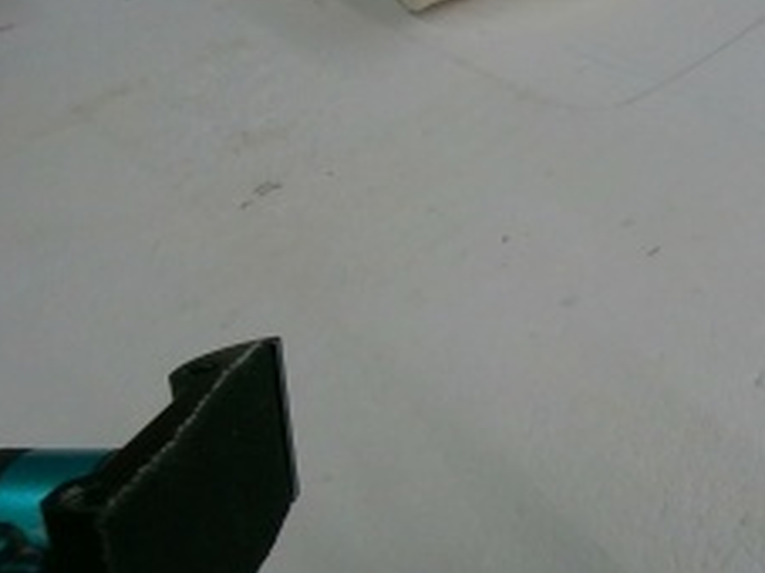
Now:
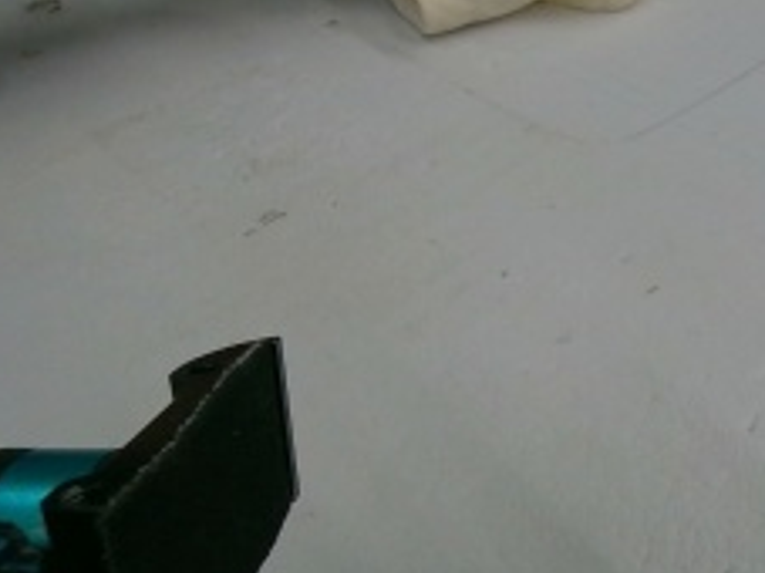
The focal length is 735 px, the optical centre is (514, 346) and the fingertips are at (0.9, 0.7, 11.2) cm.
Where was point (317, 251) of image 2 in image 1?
[315, 222]
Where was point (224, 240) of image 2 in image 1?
[219, 212]
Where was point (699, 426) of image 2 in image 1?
[706, 383]
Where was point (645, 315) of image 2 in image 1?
[646, 276]
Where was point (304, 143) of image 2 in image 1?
[295, 114]
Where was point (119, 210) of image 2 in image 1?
[109, 184]
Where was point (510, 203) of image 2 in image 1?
[507, 171]
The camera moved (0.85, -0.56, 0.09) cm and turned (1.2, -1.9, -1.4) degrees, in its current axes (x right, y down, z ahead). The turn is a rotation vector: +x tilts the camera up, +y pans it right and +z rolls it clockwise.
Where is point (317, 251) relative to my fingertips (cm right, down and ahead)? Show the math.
In image 1: (315, 222)
Lens distortion: small
With the camera's turn undone = (315, 222) rotated by (-1.2, 1.9, 1.4) degrees = (344, 234)
Shift in x = 344 - 317 = 27 px
Pixels from centre = 344 - 514 = -170 px
Depth = (focal length * move right - pixels from centre * move ahead) / shift = (735 * 0.85 - (-170) * 0.09) / 27 = (624.75 - (-15.3)) / 27 = 640.05 / 27 = 23.7 cm
Right of the camera = (x - centre x) * depth / focal length = (317 - 514) * 23.7 / 735 = -6.4 cm
Down from the camera = (y - centre y) * depth / focal length = (251 - 346) * 23.7 / 735 = -3.1 cm
Offset = (right, down, depth) - fingertips = (-6.4, -3.1, 23.7) - (0.9, 0.7, 11.2) = (-7.3, -3.8, 12.5) cm
If I closed now, would that point be between the fingertips? no
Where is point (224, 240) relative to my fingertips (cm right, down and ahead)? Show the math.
In image 1: (219, 212)
Lens distortion: small
With the camera's turn undone = (219, 212) rotated by (-1.2, 1.9, 1.4) degrees = (251, 223)
Shift in x = 251 - 224 = 27 px
Pixels from centre = 251 - 514 = -263 px
Depth = (focal length * move right - pixels from centre * move ahead) / shift = (735 * 0.85 - (-263) * 0.09) / 27 = (624.75 - (-23.67)) / 27 = 648.42 / 27 = 24.0 cm
Right of the camera = (x - centre x) * depth / focal length = (224 - 514) * 24.0 / 735 = -9.5 cm
Down from the camera = (y - centre y) * depth / focal length = (240 - 346) * 24.0 / 735 = -3.5 cm
Offset = (right, down, depth) - fingertips = (-9.5, -3.5, 24.0) - (0.9, 0.7, 11.2) = (-10.4, -4.2, 12.8) cm
If I closed now, would that point be between the fingertips? no
